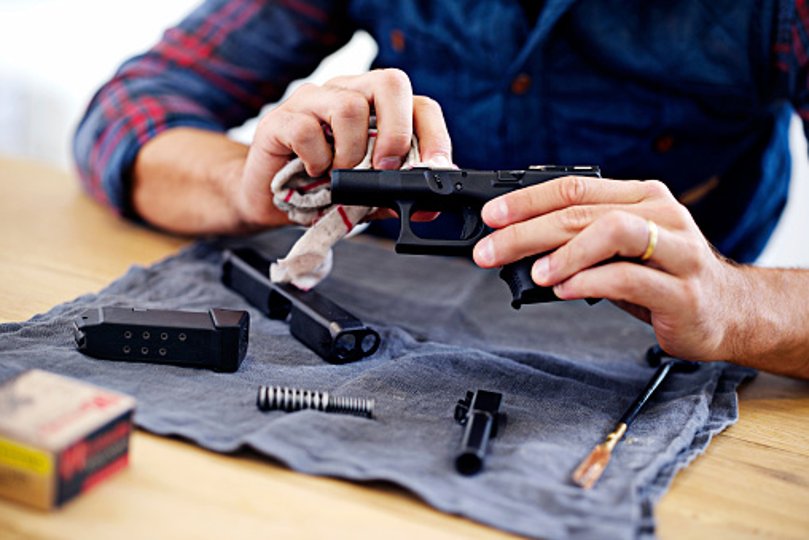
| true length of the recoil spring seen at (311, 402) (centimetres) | 6.2 |
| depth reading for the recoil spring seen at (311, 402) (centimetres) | 62.3 |
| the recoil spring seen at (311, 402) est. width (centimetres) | 1.0 |
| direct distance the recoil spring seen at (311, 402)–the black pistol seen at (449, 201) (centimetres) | 15.1 |
